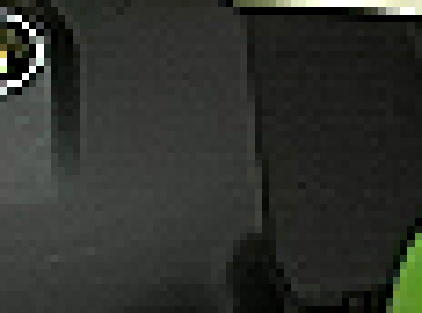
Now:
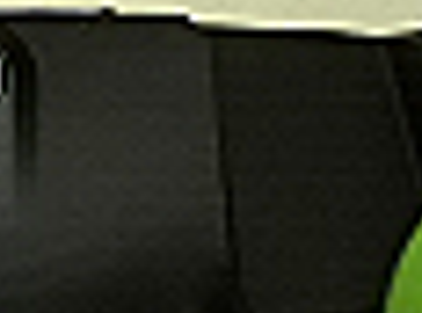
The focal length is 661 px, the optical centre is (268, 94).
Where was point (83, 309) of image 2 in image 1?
[123, 279]
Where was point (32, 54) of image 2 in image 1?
[72, 31]
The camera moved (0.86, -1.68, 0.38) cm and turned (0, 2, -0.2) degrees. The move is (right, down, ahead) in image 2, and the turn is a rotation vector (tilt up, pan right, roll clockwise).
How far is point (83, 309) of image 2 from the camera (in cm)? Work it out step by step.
Same point in image 1: (123, 279)
Lens distortion: small
Corrected for the turn = (123, 279) rotated by (0, -2, 0.2) degrees = (98, 280)
Disparity in y = 280 - 309 = -29 px
Pixels from centre = 280 - 94 = 186 px
Depth = (focal length * move down - pixels from centre * move ahead) / disparity = (661 * (-1.68) - 186 * 0.38) / (-29) = (-1110.48 - 70.68) / (-29) = -1181.16 / (-29) = 40.7 cm
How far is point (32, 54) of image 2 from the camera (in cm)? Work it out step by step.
Same point in image 1: (72, 31)
Lens distortion: small
Corrected for the turn = (72, 31) rotated by (0, -2, 0.2) degrees = (47, 30)
Disparity in y = 30 - 54 = -24 px
Pixels from centre = 30 - 94 = -64 px
Depth = (focal length * move down - pixels from centre * move ahead) / disparity = (661 * (-1.68) - (-64) * 0.38) / (-24) = (-1110.48 - (-24.32)) / (-24) = -1086.16 / (-24) = 45.3 cm
